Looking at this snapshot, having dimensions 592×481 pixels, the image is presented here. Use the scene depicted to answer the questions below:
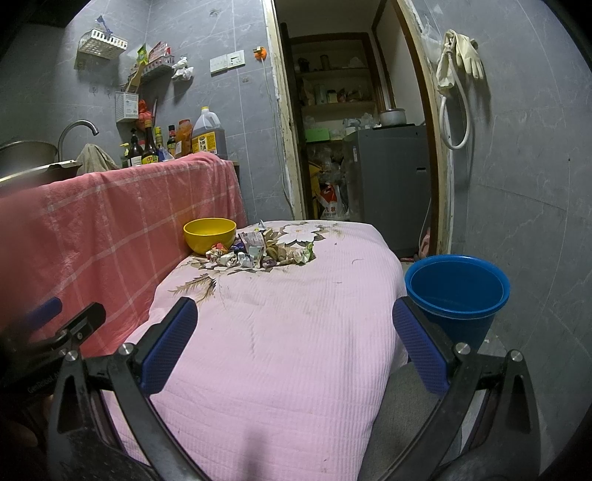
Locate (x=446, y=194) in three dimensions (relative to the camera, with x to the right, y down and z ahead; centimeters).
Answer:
(72.5, -18.9, 87.7)

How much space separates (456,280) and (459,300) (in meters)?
0.064

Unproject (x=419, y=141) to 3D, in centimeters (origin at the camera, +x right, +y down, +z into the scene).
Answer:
(78.7, -57.7, 114.9)

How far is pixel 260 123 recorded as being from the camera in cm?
89.1

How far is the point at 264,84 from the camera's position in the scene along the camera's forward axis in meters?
0.833

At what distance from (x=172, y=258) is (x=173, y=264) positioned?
0.64 inches

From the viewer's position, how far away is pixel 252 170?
0.955 m

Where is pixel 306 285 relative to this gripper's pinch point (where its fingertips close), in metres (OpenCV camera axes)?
(0.022, 0.041, 0.219)

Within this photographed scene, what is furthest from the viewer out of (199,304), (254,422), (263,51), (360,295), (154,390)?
(263,51)

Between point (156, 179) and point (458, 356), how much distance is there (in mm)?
546

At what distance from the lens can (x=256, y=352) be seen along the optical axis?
23.4cm

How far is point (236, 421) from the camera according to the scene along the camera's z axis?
0.155m

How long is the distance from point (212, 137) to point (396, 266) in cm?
76.6

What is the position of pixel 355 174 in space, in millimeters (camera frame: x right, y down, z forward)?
(414, -393, 1398)

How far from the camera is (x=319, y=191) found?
1.863 m

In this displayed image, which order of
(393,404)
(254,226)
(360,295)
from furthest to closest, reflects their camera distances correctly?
(254,226)
(360,295)
(393,404)

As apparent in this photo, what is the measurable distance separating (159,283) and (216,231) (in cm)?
24.9

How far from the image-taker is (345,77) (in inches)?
72.13

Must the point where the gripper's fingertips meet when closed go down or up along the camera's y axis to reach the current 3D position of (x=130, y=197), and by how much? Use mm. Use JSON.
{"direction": "up", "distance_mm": 110}

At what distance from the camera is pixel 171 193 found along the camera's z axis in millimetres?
489

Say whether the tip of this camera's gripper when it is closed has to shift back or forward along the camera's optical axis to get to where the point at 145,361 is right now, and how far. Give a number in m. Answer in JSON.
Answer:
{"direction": "back", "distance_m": 0.071}

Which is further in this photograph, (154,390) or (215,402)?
(215,402)

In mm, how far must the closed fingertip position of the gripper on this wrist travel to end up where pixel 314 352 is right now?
136

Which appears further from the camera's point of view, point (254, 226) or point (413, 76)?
point (413, 76)

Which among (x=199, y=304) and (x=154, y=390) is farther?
(x=199, y=304)

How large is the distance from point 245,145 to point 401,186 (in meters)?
0.924

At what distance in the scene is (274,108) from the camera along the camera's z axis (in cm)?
86.8
